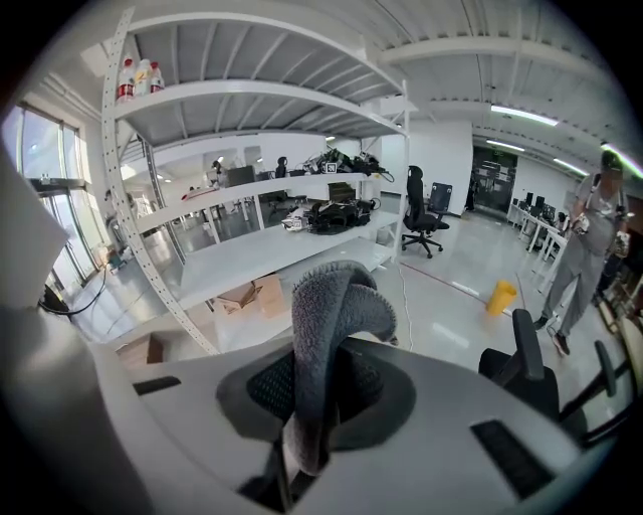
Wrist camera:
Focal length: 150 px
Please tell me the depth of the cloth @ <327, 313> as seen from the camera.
roughly 0.076 m
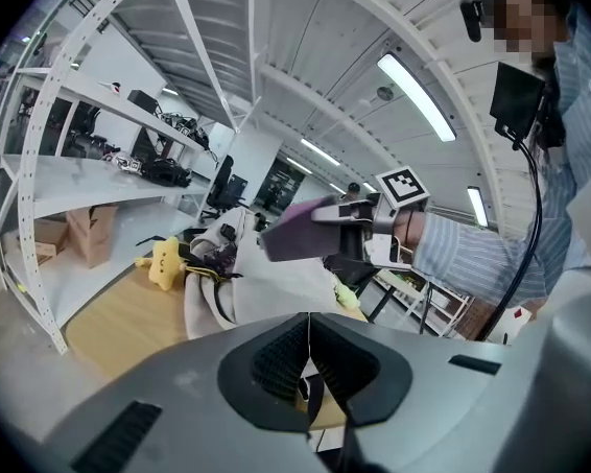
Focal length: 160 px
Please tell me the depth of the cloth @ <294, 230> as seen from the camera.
roughly 0.282 m
